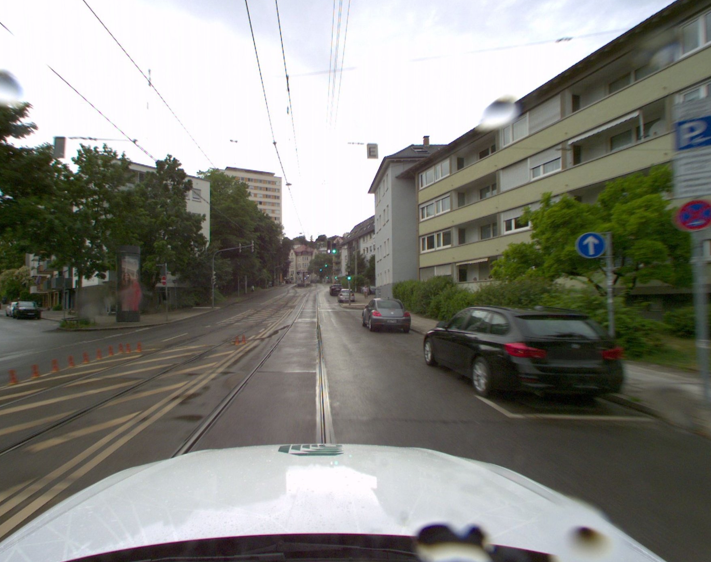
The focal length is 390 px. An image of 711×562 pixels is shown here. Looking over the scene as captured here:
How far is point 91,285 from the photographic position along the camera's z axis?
1365 inches

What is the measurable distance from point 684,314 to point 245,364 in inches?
527

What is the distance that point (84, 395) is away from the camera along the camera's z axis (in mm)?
5715

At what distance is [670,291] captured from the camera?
59.7 ft

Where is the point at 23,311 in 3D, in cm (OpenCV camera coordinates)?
(-2980, 269, 3136)

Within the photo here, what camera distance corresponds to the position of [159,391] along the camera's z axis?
6.12 m

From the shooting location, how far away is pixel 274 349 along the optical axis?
11.1 metres

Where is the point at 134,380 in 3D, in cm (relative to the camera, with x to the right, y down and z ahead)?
(-425, 188, 694)

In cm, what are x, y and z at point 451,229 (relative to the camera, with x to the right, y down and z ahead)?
(710, -382, 3134)

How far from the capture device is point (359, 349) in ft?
38.0

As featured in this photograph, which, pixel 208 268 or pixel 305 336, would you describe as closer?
pixel 305 336

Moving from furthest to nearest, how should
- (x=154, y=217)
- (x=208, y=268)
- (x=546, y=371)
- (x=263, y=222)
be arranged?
(x=263, y=222) > (x=208, y=268) > (x=154, y=217) > (x=546, y=371)

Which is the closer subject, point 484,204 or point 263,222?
point 484,204

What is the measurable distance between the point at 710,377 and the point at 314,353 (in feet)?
25.7

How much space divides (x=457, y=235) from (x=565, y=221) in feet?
50.3

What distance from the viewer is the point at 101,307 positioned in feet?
118

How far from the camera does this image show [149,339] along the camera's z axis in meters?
14.7

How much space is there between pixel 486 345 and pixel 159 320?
919 inches

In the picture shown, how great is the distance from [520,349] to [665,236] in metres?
11.8

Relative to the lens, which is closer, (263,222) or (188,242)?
(188,242)

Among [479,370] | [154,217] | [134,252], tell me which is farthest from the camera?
[154,217]

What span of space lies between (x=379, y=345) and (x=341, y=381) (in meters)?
5.47

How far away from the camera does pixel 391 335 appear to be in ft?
50.8
